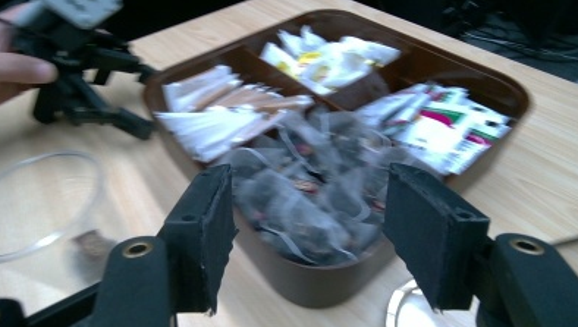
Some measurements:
Q1. Measure point x=433, y=110 to point x=421, y=6, straight line. In millimeters, please. Tell me briefly.
A1. Around 1482 mm, point to point.

Q2. Looking at this photo, would you say point x=421, y=6 is nearer to the camera than point x=540, y=225? Reply YES or NO.
A2. NO.

Q3. is the camera less than 500 mm away from point x=195, y=157
Reply YES or NO.
A3. YES.

Q4. Does point x=490, y=87 fall at a range of less than 420 mm from the camera? Reply YES or NO.
A4. YES.

Q5. How much distance separates the camera from point x=433, y=110 in millimeters? Tell me briefly.
A5. Somewhere near 273 mm.

Q6. In this picture, how far from the camera is point x=467, y=151 in millimeters? Tell me briefly.
A6. 239 mm.

Q7. What's the range from the camera to point x=90, y=182 in millimeters? Tell me briefly.
A7. 293 mm.

Q8. what's the real distance point x=540, y=225 to point x=90, y=182
In millimeters, please. Answer in a sentence.
A8. That's roughly 383 mm.

